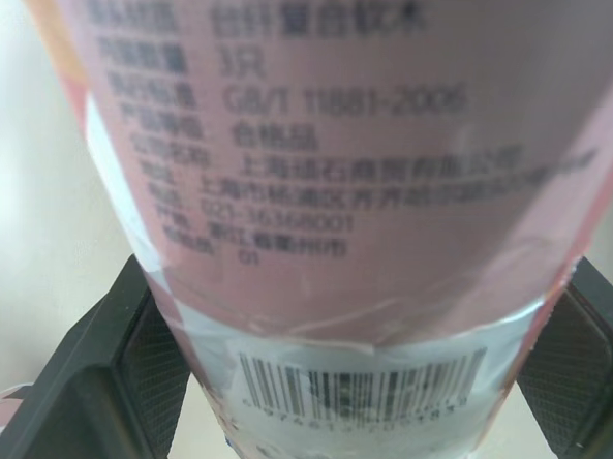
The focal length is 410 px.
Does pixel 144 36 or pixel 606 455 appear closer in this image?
pixel 144 36

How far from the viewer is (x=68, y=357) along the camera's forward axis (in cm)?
5.6

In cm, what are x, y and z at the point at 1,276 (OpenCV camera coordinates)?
(-9.2, 1.4, 12.2)

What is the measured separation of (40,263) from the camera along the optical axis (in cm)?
12.0

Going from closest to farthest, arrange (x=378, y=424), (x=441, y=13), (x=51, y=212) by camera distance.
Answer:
(x=441, y=13)
(x=378, y=424)
(x=51, y=212)

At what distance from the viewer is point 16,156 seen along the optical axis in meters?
0.12

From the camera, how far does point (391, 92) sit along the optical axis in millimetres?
36

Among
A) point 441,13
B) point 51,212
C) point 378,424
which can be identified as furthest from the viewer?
point 51,212

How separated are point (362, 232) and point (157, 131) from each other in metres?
0.02

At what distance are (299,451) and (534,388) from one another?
0.04 m

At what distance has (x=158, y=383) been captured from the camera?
0.213 feet

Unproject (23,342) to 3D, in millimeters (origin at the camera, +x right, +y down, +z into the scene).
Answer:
(-85, 34, 121)

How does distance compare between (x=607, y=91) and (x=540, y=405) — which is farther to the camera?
(x=540, y=405)

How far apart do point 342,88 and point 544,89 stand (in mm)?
19

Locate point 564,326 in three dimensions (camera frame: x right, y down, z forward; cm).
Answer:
(4.0, 1.5, 6.3)

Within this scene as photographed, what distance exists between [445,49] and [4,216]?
0.14m

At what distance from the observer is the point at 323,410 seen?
5.5 cm

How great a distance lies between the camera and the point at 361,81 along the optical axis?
3.6cm

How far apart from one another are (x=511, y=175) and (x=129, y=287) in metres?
0.06

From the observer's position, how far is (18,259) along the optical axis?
4.77 inches

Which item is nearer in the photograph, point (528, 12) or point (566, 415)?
point (528, 12)

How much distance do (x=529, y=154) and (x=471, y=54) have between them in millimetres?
13

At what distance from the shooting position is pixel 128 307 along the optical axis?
0.203 ft
